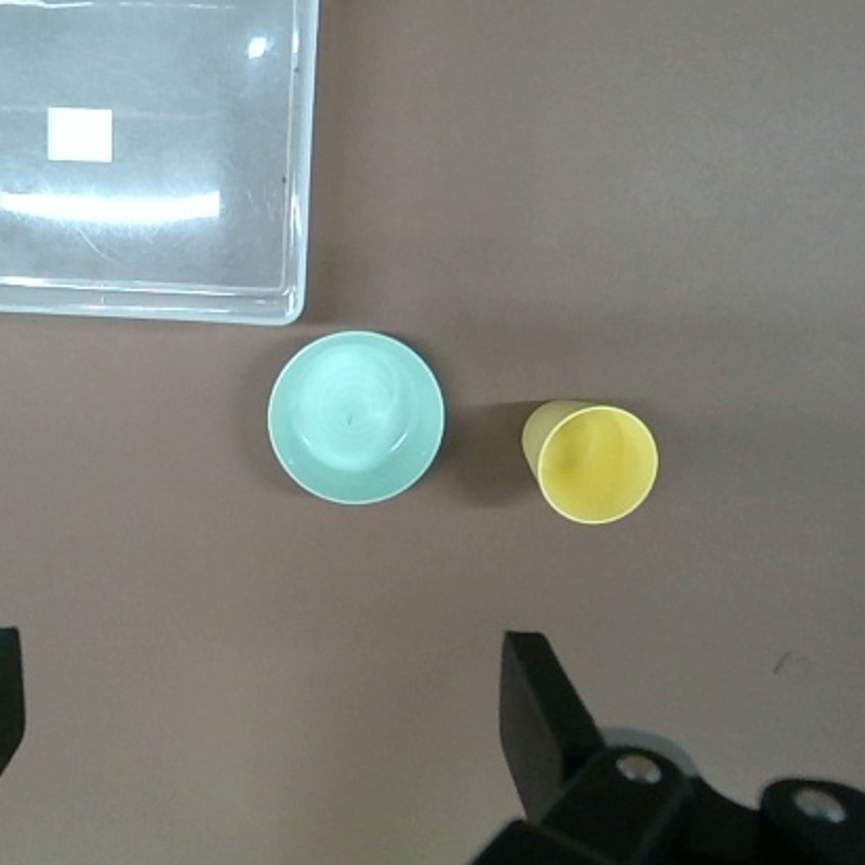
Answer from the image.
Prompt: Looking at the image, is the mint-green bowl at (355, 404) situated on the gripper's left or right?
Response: right

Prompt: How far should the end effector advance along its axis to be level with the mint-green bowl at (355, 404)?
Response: 43.5 cm

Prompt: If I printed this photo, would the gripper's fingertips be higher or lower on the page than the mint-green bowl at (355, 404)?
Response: lower

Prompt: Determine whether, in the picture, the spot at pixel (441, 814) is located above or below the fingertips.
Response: below

